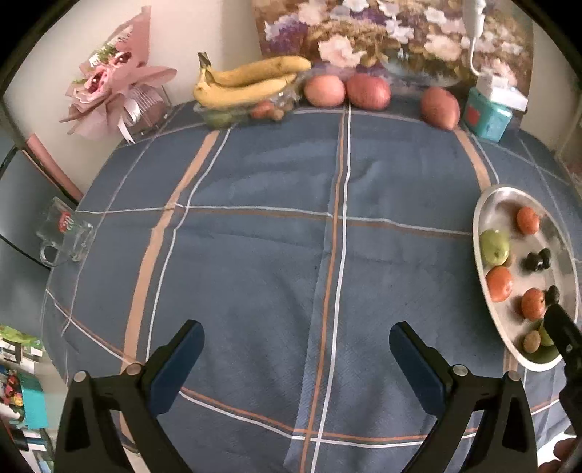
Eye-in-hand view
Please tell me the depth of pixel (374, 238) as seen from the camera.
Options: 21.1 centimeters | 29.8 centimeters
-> 21.1 centimeters
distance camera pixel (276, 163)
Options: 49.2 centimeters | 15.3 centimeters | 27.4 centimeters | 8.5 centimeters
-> 27.4 centimeters
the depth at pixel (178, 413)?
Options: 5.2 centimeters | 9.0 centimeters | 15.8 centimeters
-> 15.8 centimeters
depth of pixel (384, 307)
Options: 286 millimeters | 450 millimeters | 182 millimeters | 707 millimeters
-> 182 millimeters
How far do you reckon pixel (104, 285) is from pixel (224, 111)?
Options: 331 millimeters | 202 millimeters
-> 331 millimeters
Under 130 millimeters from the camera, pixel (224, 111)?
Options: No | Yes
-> No
